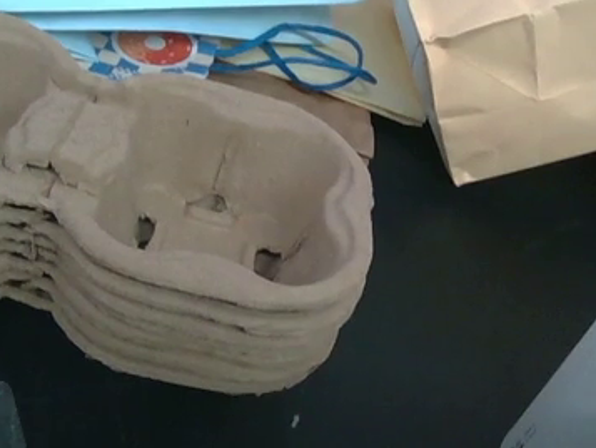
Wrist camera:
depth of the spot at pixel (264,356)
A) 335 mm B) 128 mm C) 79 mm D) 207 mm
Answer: D)
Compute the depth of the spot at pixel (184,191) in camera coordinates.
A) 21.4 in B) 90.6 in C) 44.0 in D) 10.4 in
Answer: D)
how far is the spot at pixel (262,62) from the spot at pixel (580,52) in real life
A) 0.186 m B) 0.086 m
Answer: A)
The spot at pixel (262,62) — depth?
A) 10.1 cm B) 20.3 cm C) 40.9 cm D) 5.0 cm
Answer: C)
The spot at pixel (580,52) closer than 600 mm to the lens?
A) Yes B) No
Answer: A)
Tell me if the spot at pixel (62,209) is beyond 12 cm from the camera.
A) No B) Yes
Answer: B)
